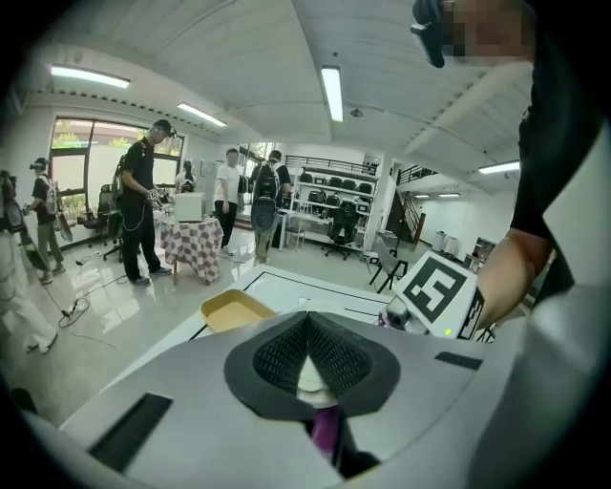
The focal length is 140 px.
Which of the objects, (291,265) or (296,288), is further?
(291,265)

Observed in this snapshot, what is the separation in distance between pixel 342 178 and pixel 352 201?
80.4 cm

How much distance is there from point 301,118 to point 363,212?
2.750 meters

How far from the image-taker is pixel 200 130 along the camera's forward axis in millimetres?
3177

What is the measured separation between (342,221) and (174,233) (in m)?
2.723

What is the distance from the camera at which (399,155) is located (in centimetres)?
319.5

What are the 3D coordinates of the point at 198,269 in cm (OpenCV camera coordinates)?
(-112.2, 26.6, 128.1)

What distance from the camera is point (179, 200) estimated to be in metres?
1.091

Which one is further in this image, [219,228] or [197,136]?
[197,136]

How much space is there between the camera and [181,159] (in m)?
3.124

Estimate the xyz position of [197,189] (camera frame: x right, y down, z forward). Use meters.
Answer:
(-3.249, -1.622, 3.547)

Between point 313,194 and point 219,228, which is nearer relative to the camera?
point 219,228

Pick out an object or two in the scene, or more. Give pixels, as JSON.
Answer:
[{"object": "white cup", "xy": [309, 375]}]

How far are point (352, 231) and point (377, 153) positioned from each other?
8.235 feet

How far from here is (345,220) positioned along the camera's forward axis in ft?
9.509

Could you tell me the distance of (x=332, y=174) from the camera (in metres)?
3.563

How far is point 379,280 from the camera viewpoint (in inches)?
102.47

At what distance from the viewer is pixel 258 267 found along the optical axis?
56.9 cm
